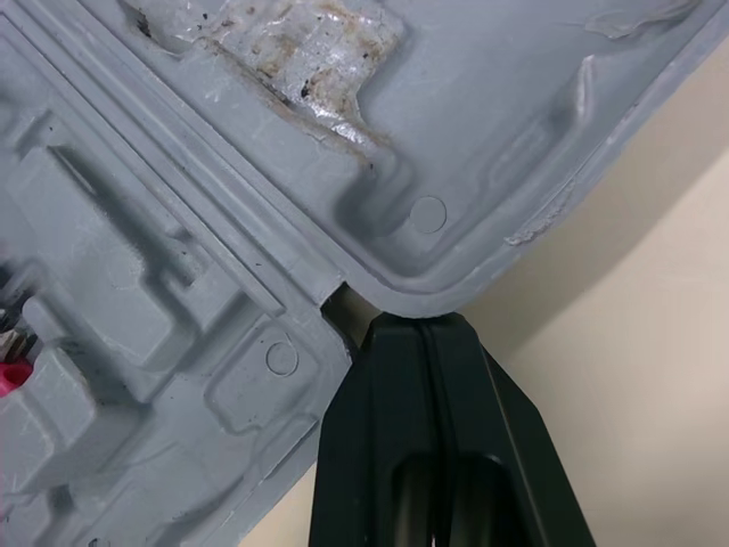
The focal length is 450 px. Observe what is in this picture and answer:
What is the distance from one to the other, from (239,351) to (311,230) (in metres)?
0.035

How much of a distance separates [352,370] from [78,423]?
0.235 ft

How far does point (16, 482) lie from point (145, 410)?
0.105 ft

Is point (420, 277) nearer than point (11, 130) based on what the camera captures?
Yes

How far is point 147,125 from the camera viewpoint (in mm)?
102

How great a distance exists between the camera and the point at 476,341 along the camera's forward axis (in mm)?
74

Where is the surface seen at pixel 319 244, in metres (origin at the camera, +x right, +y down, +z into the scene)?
(-0.010, -0.006, 0.089)

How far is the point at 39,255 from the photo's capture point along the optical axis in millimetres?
114

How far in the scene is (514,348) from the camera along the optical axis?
0.314 ft

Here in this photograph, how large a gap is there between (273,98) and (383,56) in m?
0.026

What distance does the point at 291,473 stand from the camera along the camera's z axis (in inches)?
3.83

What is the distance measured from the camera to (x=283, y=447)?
9.8 cm

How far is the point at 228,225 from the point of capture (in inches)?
3.72

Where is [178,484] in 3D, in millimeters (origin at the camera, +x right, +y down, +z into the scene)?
(-47, 51, 108)

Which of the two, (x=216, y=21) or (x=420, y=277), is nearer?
(x=420, y=277)

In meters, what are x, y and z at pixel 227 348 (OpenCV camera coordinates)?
(-0.033, 0.017, 0.103)

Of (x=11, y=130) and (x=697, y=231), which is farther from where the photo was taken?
(x=11, y=130)

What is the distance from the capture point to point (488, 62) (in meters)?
0.096

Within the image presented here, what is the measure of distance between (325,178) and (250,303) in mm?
32

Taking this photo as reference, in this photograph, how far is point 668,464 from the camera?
0.292 feet

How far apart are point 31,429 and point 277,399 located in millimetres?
60
